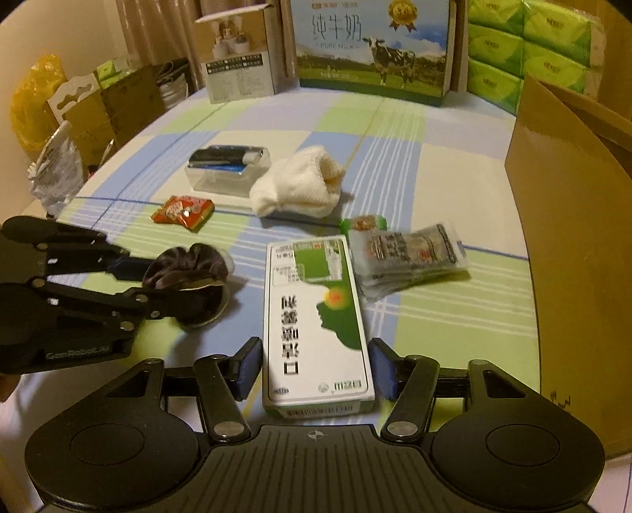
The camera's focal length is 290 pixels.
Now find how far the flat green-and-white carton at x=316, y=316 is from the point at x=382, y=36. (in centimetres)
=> approximately 45.7 cm
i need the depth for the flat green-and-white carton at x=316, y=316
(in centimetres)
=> approximately 14.5 cm
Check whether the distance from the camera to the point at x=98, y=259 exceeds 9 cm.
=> yes
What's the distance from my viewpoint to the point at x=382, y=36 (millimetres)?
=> approximately 349 mm
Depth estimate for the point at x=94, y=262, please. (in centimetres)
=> approximately 15.5 cm
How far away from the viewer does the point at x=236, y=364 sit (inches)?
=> approximately 3.9 in
